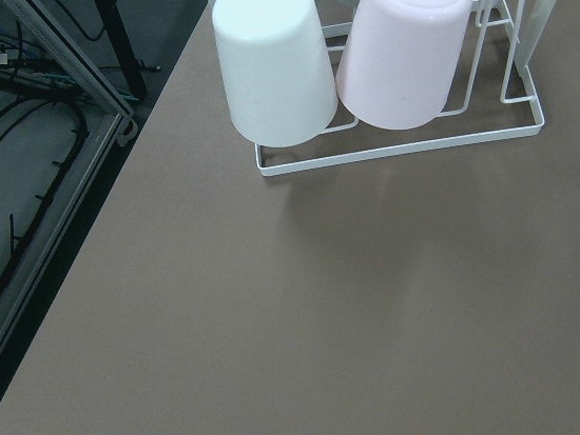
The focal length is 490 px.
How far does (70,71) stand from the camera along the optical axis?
114.4 cm

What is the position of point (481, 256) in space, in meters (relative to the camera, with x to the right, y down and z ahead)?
(0.141, 0.029, 0.358)

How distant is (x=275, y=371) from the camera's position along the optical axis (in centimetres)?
35.4

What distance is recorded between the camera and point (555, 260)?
0.349 meters

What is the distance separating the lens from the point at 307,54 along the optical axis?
26.9cm

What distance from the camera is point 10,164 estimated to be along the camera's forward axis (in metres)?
1.326

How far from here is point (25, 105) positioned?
4.533 feet

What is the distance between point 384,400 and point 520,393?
0.090 metres

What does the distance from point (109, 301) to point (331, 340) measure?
0.579 ft

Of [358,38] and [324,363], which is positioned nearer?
[358,38]

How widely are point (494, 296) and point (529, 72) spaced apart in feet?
0.633

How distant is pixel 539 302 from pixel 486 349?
5.0cm

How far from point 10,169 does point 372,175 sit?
1.238 meters

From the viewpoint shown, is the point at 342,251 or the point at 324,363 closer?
the point at 324,363

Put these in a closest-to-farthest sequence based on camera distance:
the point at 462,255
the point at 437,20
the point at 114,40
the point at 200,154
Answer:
the point at 437,20, the point at 462,255, the point at 200,154, the point at 114,40

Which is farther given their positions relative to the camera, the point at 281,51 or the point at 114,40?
the point at 114,40

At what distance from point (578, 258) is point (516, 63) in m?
0.169

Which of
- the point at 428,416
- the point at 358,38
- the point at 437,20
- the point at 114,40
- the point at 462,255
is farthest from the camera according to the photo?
the point at 114,40

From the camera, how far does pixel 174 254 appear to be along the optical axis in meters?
0.395

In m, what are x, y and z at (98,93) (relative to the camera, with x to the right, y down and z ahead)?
(-0.481, -0.313, 1.239)

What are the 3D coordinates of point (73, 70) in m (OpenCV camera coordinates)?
(-0.503, -0.343, 1.145)

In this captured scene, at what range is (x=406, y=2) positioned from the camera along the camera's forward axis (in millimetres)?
247

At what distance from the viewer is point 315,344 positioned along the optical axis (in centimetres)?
35.5
